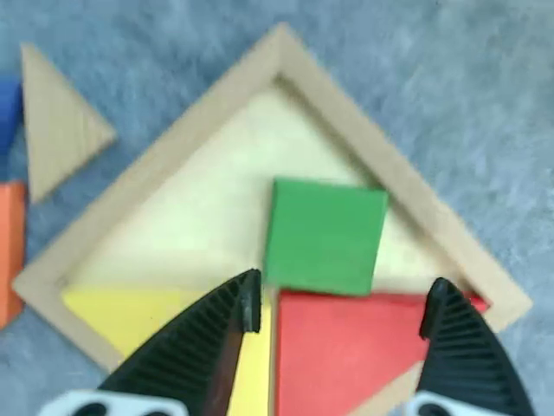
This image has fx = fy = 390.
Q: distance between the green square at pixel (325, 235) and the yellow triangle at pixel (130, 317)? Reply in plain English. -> It comes to 6.8 cm.
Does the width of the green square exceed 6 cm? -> No.
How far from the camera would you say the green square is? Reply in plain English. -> Around 12.2 cm.
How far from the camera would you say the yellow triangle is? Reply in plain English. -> That's 12.7 cm.
